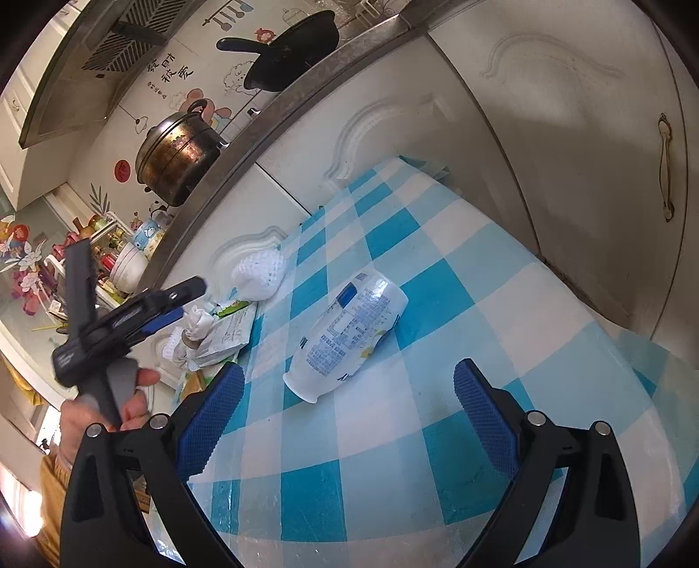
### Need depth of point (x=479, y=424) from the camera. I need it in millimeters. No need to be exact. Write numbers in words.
eighty-two millimetres

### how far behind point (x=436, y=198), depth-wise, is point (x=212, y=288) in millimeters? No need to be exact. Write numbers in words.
three hundred twenty-four millimetres

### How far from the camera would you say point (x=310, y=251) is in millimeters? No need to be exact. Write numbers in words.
three hundred eighty-two millimetres

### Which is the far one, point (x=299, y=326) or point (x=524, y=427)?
point (x=299, y=326)

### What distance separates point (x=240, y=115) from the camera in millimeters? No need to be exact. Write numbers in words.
seven hundred seventy-one millimetres

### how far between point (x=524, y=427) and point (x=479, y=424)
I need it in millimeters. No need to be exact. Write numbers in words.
twenty-two millimetres

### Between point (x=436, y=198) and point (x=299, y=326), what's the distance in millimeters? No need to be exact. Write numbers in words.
one hundred ninety-one millimetres

